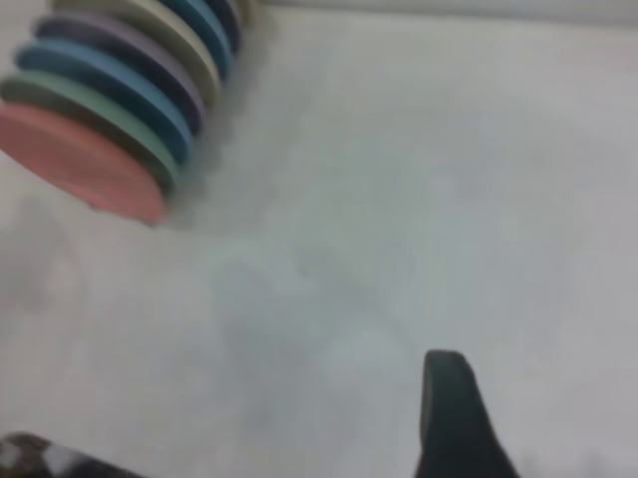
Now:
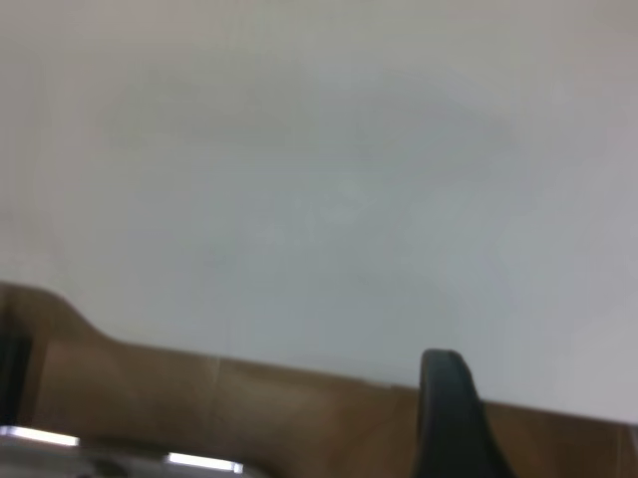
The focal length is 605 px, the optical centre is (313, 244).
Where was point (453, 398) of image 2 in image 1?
on the gripper
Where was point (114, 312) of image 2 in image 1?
out of view
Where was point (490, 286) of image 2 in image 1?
out of view
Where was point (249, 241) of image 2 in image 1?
out of view
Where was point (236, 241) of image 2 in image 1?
out of view
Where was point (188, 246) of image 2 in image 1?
out of view
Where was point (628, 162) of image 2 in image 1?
out of view
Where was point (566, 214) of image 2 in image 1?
out of view
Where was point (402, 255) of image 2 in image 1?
out of view
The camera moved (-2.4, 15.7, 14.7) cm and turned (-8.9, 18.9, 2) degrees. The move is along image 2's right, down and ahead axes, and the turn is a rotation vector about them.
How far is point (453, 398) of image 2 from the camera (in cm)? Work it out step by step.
Match in image 1: it moves with the camera, so can't triangulate
Estimated depth ≈ 10.3 cm
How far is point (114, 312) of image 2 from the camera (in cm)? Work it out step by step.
Match in image 1: out of view, so can't triangulate
Estimated depth ≈ 38.7 cm
